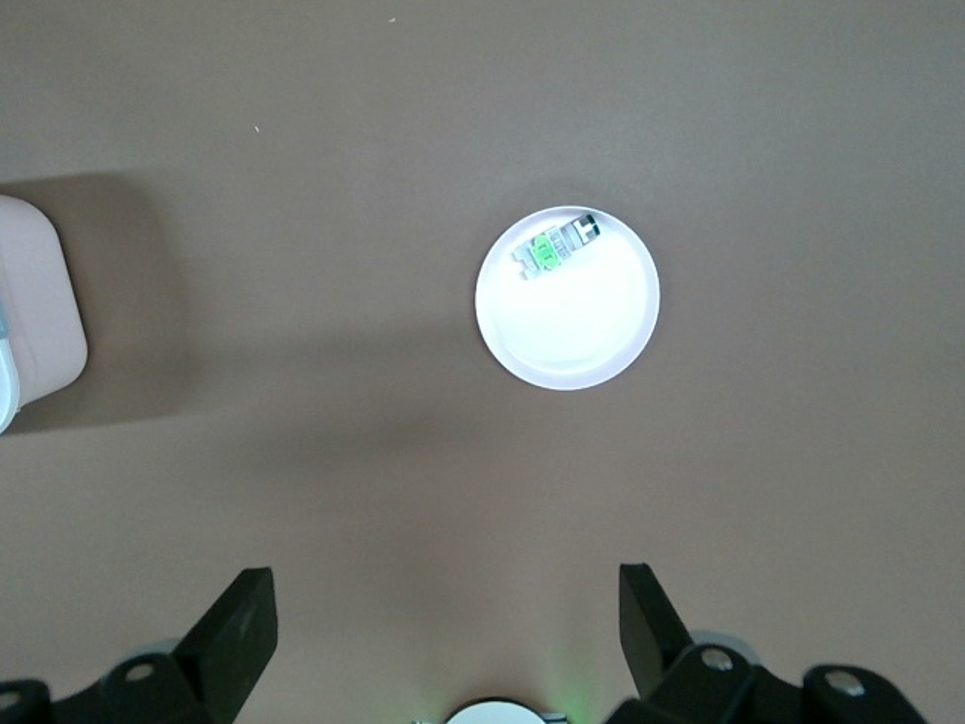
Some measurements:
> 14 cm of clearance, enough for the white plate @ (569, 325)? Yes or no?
no
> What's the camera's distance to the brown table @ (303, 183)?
57.8 cm
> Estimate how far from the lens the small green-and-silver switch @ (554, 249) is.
56.2 cm
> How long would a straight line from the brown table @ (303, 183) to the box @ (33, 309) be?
27.1 cm
